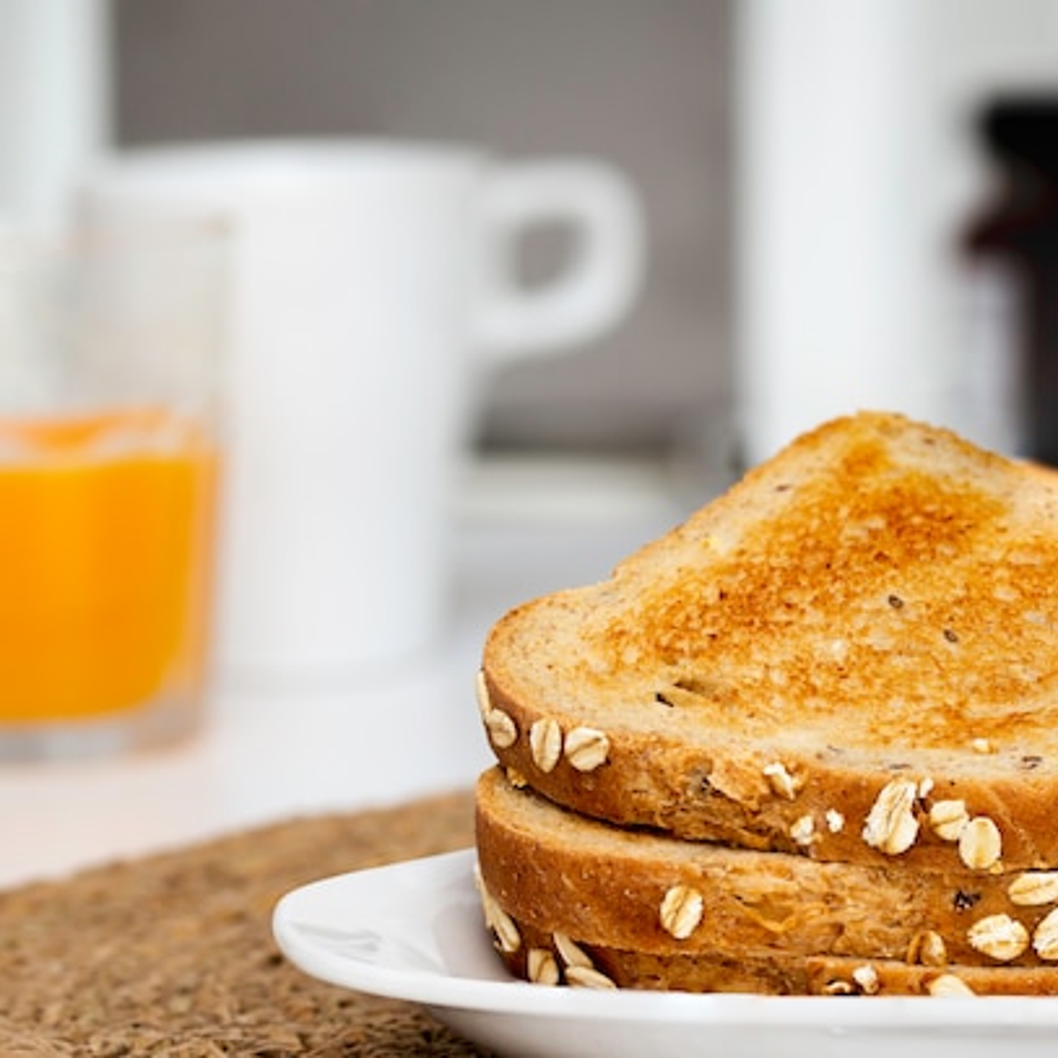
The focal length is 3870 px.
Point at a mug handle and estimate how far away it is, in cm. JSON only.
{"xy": [580, 276], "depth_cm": 77.0}
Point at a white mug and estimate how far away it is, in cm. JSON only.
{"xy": [370, 360], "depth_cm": 72.1}
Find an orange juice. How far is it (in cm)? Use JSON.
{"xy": [35, 562], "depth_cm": 66.3}
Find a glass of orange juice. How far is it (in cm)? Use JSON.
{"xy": [24, 482], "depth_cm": 66.0}
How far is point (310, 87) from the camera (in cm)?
115.0
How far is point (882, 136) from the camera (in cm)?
100.8
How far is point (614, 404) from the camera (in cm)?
116.2
